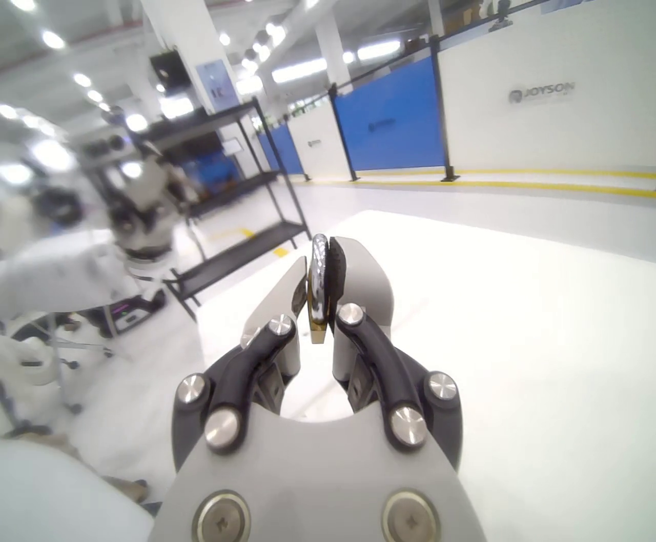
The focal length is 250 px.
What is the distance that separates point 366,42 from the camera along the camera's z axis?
447.7 cm

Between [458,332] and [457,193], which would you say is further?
[457,193]

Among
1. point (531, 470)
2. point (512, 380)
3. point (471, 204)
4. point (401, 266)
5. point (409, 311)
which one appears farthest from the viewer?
point (471, 204)

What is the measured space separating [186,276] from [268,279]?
3.201 ft

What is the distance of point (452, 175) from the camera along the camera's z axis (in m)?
2.359

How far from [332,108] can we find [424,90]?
4.450ft

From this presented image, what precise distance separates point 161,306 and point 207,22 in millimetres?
2560

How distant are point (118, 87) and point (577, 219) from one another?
5752 millimetres

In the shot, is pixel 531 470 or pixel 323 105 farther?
pixel 323 105

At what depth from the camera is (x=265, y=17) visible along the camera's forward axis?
3777 mm

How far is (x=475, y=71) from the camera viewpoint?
1.730 m

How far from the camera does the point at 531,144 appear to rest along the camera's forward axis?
1.700 m

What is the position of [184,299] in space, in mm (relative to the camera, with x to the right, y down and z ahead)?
(-678, 185, 1210)

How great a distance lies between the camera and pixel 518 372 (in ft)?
0.854

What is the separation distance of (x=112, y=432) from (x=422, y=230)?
1.603 meters

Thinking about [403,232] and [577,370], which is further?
[403,232]

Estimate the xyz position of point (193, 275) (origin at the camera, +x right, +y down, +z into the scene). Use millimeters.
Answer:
(-705, 70, 1352)

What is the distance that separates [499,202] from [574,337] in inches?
69.75

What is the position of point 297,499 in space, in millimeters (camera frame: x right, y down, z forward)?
(-5, 47, 46)

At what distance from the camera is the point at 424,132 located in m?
2.365

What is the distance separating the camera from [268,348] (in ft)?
0.274

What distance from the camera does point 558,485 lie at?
17.5 cm

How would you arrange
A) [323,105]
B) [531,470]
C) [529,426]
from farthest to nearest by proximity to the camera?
[323,105] > [529,426] > [531,470]
